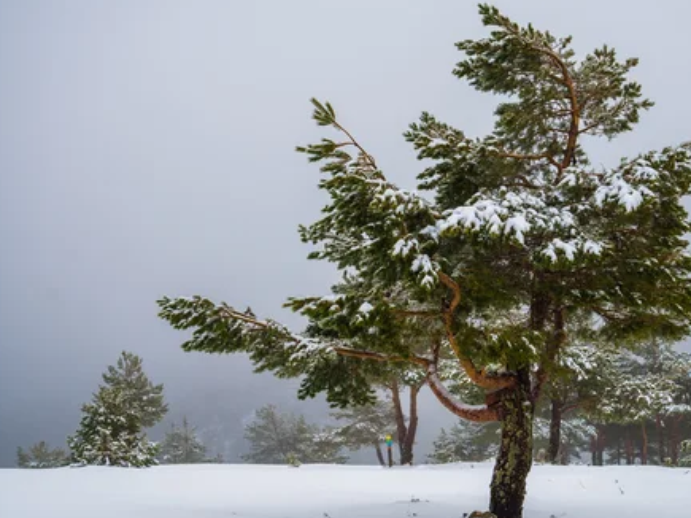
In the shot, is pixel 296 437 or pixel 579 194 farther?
pixel 296 437

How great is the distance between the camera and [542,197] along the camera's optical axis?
7.52 metres

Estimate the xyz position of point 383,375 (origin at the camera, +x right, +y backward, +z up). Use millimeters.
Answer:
(829, -9209, -2442)

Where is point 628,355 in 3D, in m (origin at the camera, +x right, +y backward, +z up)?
(21.88, -32.46, -7.41)

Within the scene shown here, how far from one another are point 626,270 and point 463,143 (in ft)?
11.2

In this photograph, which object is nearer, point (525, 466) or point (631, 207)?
point (631, 207)

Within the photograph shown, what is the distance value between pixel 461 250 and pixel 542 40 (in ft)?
12.9

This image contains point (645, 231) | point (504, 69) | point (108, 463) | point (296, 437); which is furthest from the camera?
point (296, 437)

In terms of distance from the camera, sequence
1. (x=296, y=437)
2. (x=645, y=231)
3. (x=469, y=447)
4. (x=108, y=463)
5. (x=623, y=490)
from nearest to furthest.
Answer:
(x=645, y=231)
(x=623, y=490)
(x=108, y=463)
(x=469, y=447)
(x=296, y=437)

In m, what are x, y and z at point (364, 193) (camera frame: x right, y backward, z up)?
(0.29, -6.28, 0.95)

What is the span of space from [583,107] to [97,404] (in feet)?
83.3

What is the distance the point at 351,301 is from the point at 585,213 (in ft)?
13.6

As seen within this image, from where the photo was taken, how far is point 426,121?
843 cm

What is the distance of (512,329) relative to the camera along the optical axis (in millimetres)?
6493

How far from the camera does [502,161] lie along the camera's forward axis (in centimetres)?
798

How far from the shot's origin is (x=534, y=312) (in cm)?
830

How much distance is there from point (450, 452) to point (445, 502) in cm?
3438

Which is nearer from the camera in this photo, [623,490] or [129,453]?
[623,490]

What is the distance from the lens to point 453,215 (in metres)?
5.79

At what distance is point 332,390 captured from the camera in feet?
26.9

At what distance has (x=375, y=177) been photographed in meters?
6.40

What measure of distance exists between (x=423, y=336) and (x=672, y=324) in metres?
4.59

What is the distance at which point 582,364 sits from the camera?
15.8 m
